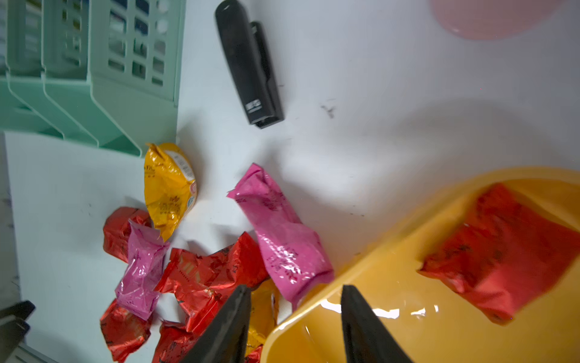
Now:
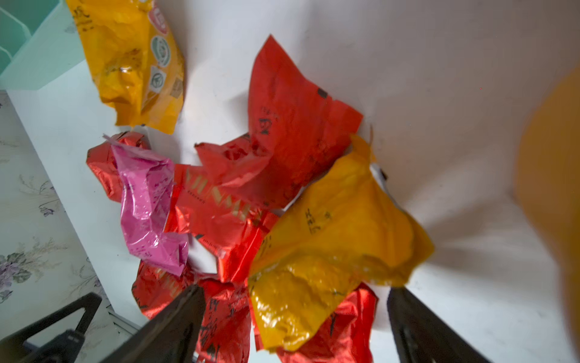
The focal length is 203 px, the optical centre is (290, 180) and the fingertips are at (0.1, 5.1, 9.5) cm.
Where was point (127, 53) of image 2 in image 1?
[172, 199]
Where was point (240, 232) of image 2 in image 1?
[206, 302]
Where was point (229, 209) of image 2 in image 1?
[203, 288]
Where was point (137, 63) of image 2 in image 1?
[177, 209]
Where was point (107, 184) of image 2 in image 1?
[110, 242]
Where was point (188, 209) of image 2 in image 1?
[177, 282]
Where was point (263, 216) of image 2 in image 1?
[221, 294]
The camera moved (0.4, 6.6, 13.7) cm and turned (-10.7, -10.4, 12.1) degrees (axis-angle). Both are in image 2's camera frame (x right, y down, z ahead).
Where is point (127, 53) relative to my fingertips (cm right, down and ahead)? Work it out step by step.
Match in image 1: (172, 199)
Lens distortion: small, but non-square pixels can throw off triangulation
Depth ≈ 11.4 cm
Right of the camera ≈ -9.2 cm
Down from the camera ≈ -6.6 cm
Offset = (right, down, depth) − fingertips = (-9.2, -6.6, 11.4) − (0.1, 5.1, 9.5) = (-9.3, -11.7, 1.9) cm
Is that point where the fingertips would close? no
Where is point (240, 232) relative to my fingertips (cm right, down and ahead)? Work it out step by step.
Match in image 1: (206, 302)
Lens distortion: small, but non-square pixels can throw off triangulation
Depth ≈ 13.1 cm
Right of the camera ≈ -3.2 cm
Down from the camera ≈ 3.1 cm
Offset = (right, down, depth) − fingertips = (-3.2, 3.1, 13.1) − (0.1, 5.1, 9.5) = (-3.3, -2.0, 3.6) cm
Is that point where the fingertips would close? no
